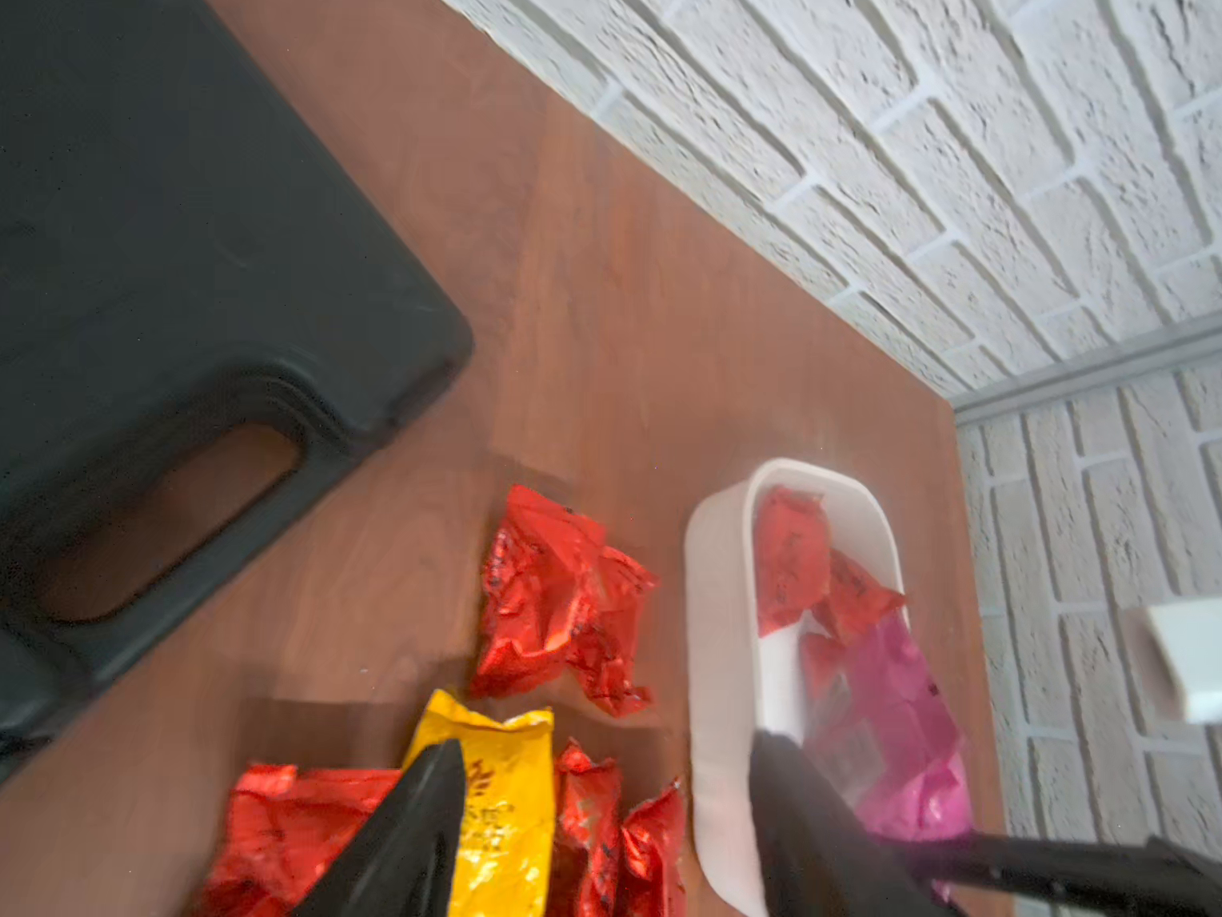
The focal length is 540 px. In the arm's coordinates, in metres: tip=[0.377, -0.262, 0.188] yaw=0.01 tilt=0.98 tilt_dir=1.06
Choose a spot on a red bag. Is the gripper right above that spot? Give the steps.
Red bag: at (562, 588)
Going straight down, the gripper lands at: (363, 695)
Offset right in the picture ≈ 0.075 m
Offset up in the picture ≈ 0.043 m
Picture right, in the arm's axes = (cos(yaw), sin(yaw)) = (cos(0.01), sin(0.01)) = (1.000, 0.010)
Picture up, in the arm's axes = (-sin(yaw), cos(yaw)) = (-0.010, 1.000)
Move = offset right × picture right + offset up × picture up = 0.075 × (1.000, 0.010) + 0.043 × (-0.010, 1.000) = (0.075, 0.044) m
Target = tip + move = (0.377, -0.262) + (0.075, 0.044) = (0.452, -0.218) m
Length of the move = √(0.075² + 0.044²) = 0.087 m
Lined up (within 0.02 m)? 0.087 ≥ 0.02, so no
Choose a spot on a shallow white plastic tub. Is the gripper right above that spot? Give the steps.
Shallow white plastic tub: at (744, 671)
Going straight down, the gripper lands at: (363, 695)
Offset right in the picture ≈ 0.175 m
Offset up in the picture ≈ 0.007 m
Picture right, in the arm's axes = (cos(yaw), sin(yaw)) = (cos(0.01), sin(0.01)) = (1.000, 0.010)
Picture up, in the arm's axes = (-sin(yaw), cos(yaw)) = (-0.010, 1.000)
Move = offset right × picture right + offset up × picture up = 0.175 × (1.000, 0.010) + 0.007 × (-0.010, 1.000) = (0.175, 0.009) m
Target = tip + move = (0.377, -0.262) + (0.175, 0.009) = (0.552, -0.253) m
Length of the move = √(0.175² + 0.009²) = 0.175 m
Lined up (within 0.02 m)? 0.175 ≥ 0.02, so no
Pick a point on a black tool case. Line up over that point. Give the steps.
Black tool case: at (136, 274)
Going straight down, the gripper lands at: (363, 695)
Offset right in the picture ≈ -0.098 m
Offset up in the picture ≈ 0.118 m
Picture right, in the arm's axes = (cos(yaw), sin(yaw)) = (cos(0.01), sin(0.01)) = (1.000, 0.010)
Picture up, in the arm's axes = (-sin(yaw), cos(yaw)) = (-0.010, 1.000)
Move = offset right × picture right + offset up × picture up = -0.098 × (1.000, 0.010) + 0.118 × (-0.010, 1.000) = (-0.099, 0.117) m
Target = tip + move = (0.377, -0.262) + (-0.099, 0.117) = (0.278, -0.145) m
Length of the move = √((-0.099)² + 0.117²) = 0.153 m
Already lined up (within 0.02 m)? 0.153 ≥ 0.02, so no
